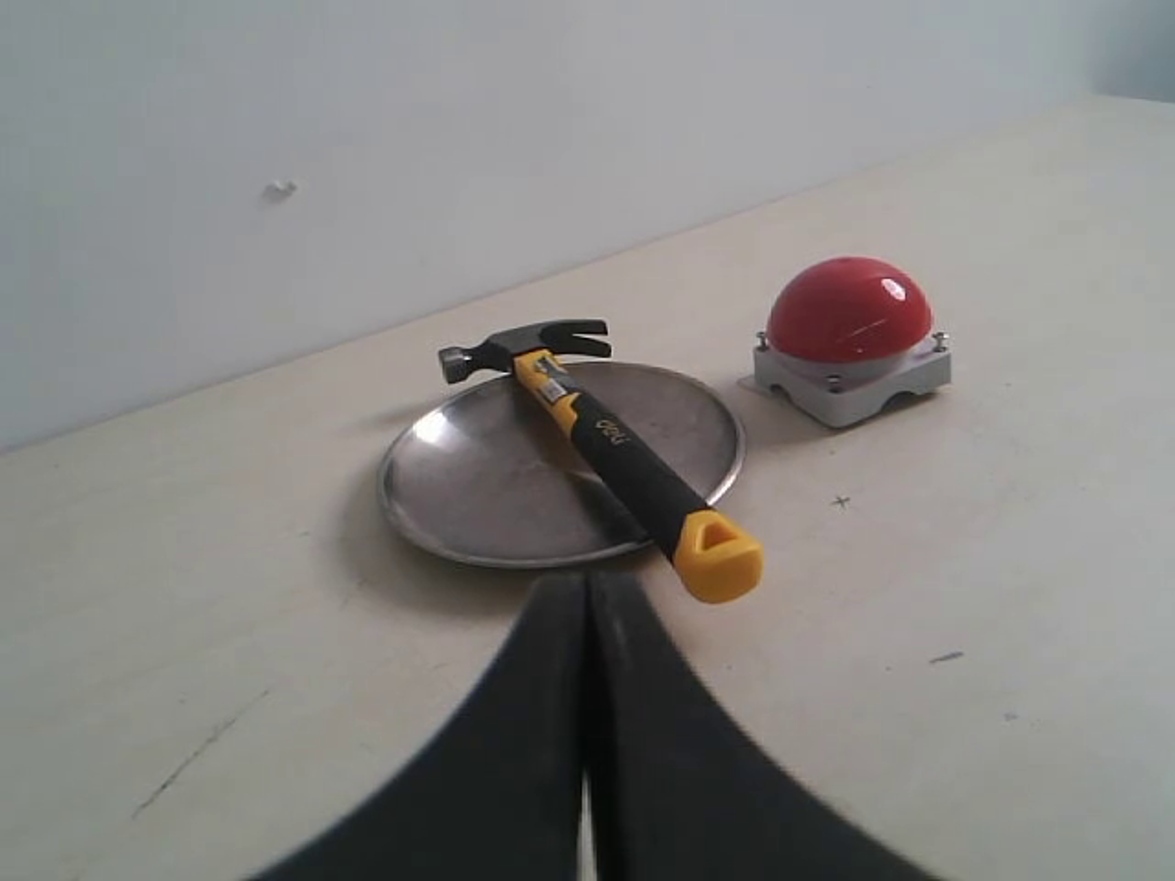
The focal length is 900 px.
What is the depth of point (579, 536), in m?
0.457
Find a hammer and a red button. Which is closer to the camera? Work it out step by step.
Hammer: pixel (716, 558), depth ≈ 35.7 cm
Red button: pixel (847, 311), depth ≈ 50.7 cm
Depths: 35.7 < 50.7
Closer to the camera: hammer
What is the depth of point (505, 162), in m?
0.724
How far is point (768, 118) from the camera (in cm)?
82.8
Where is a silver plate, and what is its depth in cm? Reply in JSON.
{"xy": [483, 485], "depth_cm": 50.7}
